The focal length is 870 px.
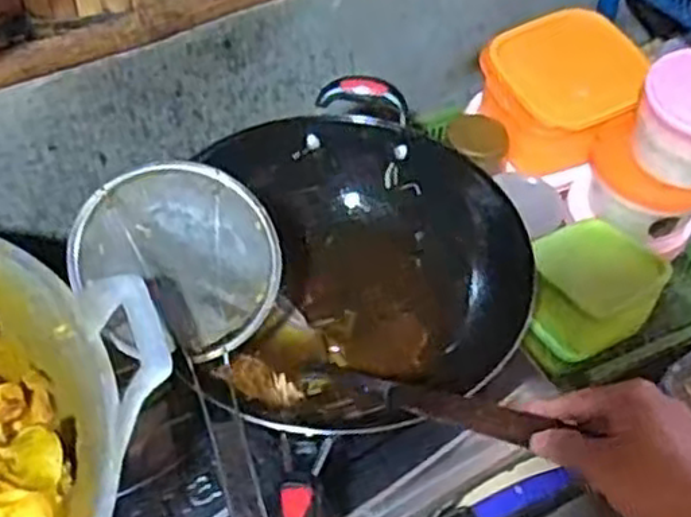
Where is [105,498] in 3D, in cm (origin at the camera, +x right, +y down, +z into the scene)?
(-14.4, 14.4, 51.4)

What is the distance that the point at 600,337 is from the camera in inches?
31.82

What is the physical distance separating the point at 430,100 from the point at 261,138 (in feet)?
0.99

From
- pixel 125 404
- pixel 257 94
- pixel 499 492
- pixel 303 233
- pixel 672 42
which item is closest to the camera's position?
pixel 125 404

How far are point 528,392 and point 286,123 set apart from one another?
1.058 ft

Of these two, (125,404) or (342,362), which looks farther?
(342,362)

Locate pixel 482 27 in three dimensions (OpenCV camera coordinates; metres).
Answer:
(0.153, -0.257, 0.995)

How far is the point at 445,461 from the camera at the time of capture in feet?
2.35

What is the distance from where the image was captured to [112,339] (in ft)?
1.98

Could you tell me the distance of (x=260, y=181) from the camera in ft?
2.61

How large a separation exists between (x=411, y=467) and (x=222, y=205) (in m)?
0.26

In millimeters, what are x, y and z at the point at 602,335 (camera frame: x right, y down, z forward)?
(237, 72, 808)

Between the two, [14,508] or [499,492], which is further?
[499,492]

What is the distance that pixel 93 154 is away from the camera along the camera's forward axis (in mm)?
832

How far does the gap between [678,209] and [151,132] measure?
1.681 ft

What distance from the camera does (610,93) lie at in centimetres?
87.2

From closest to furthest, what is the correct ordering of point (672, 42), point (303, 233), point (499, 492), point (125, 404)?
point (125, 404), point (499, 492), point (303, 233), point (672, 42)

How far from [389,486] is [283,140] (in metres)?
0.32

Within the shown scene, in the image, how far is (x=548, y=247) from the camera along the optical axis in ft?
2.69

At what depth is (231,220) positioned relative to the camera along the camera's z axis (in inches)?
25.89

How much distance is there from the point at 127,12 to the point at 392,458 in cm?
43.5

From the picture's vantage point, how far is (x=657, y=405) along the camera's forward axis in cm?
44.8

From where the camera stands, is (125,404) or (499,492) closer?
(125,404)
